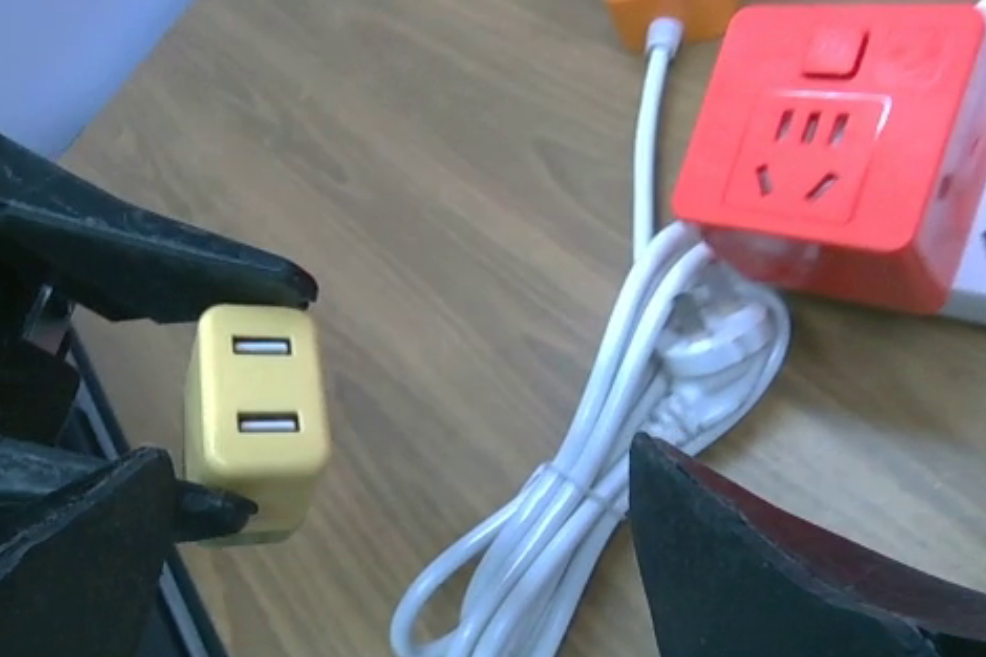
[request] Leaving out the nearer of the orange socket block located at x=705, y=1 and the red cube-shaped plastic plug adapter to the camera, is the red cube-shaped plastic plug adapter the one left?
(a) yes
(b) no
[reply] (b) no
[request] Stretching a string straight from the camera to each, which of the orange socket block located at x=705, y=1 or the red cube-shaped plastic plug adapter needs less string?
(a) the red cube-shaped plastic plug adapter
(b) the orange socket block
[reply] (a) the red cube-shaped plastic plug adapter
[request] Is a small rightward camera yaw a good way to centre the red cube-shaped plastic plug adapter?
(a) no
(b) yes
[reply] (b) yes
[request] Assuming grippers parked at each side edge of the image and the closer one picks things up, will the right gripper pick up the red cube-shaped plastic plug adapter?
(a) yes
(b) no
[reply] (a) yes
